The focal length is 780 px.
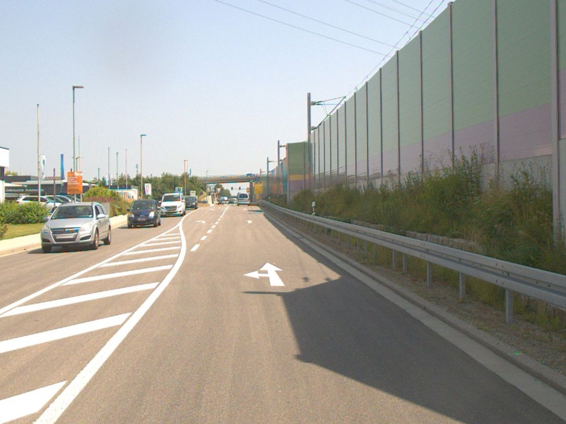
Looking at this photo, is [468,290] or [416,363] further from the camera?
[468,290]

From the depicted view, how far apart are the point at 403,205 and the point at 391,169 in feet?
23.3

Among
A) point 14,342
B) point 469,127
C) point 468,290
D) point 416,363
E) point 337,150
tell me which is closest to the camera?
point 416,363

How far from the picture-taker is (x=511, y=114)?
1816 centimetres

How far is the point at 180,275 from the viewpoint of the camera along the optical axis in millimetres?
15088

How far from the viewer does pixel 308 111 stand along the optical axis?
70970 mm

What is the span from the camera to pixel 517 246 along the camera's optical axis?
1320cm

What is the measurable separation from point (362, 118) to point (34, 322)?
30710 mm

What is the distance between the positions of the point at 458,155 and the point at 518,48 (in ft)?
16.2

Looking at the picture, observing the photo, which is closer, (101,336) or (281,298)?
(101,336)

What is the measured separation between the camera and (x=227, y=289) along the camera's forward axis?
42.7ft

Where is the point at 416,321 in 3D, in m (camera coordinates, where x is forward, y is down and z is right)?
(9.97, 1.32, 1.69)

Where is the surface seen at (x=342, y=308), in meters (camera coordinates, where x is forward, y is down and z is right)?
(10.92, 1.28, 0.83)

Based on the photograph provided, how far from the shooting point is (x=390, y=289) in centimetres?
1339

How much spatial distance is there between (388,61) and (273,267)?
17006 mm

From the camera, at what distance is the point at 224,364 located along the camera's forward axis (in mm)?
7228

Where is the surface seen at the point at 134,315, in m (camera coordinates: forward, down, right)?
(10.07, 1.28, -1.92)

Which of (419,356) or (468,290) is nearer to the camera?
(419,356)

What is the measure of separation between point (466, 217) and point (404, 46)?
12503 millimetres

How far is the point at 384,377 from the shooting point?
679cm

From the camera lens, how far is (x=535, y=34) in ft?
54.8

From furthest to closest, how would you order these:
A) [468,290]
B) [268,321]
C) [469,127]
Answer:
[469,127] > [468,290] > [268,321]

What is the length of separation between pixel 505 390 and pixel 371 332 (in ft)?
9.17
